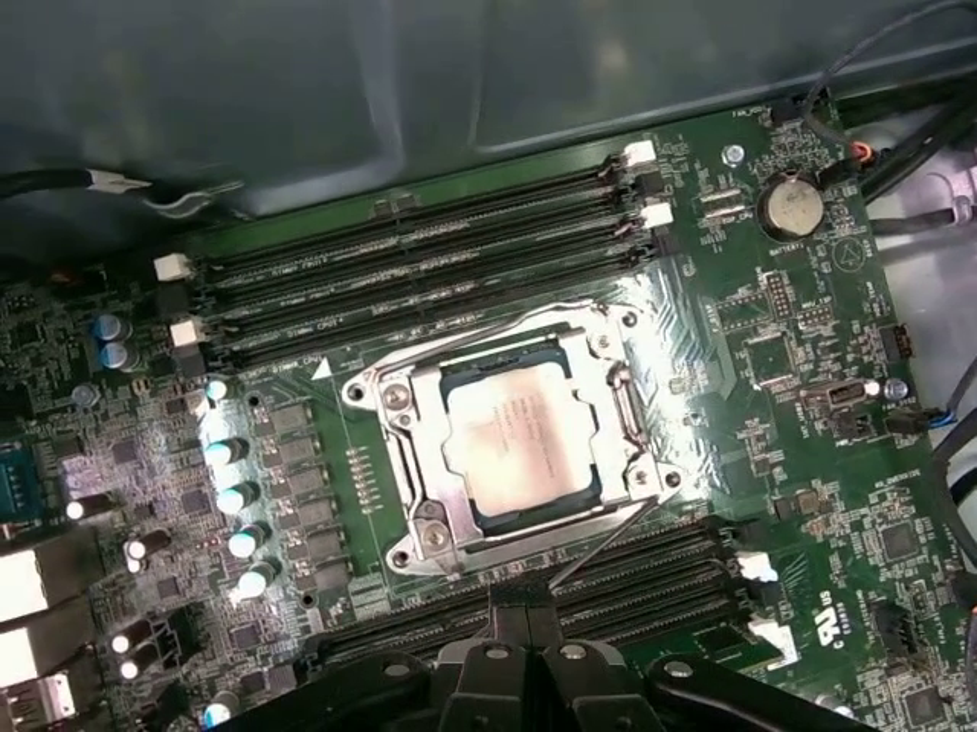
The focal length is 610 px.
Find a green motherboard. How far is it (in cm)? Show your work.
Pixel: (435, 380)
Opposite edges: (103, 580), (914, 403)
Size in pixels = sqrt((914 - 103)**2 + (580 - 403)**2) = 830 px
Physical size ~ 27.9 cm
Depth = focal length * physical size / size in pixels = 610 * 27.9 / 830 = 20.5 cm
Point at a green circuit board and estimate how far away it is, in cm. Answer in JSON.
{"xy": [754, 324], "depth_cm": 21.0}
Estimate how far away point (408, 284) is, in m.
0.196
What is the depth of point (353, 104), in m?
0.148
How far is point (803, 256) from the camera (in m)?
0.213
